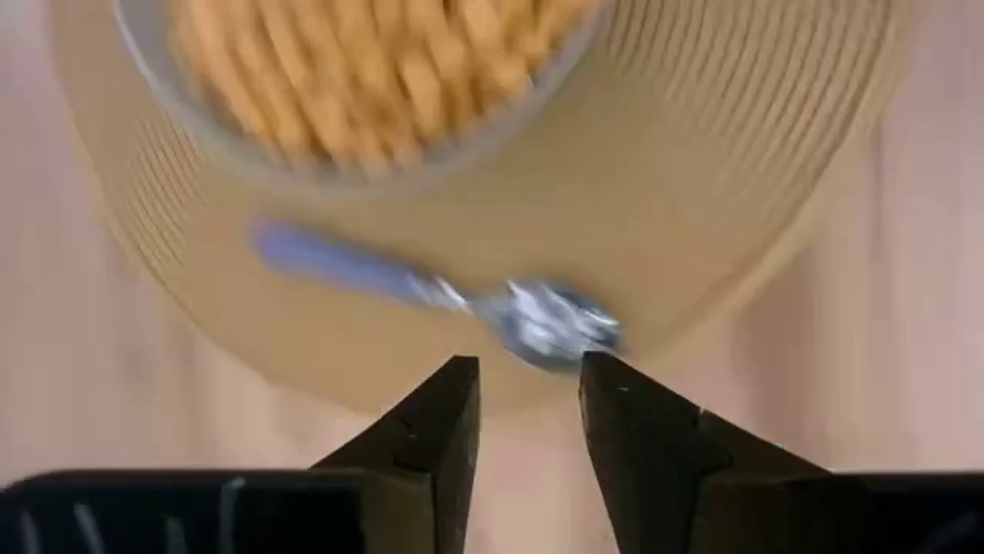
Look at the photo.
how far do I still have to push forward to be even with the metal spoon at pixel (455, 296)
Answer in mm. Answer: About 99 millimetres.
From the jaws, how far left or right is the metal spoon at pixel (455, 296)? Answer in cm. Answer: 2.4 centimetres to the left.
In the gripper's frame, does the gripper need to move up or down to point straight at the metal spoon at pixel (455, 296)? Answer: Down.
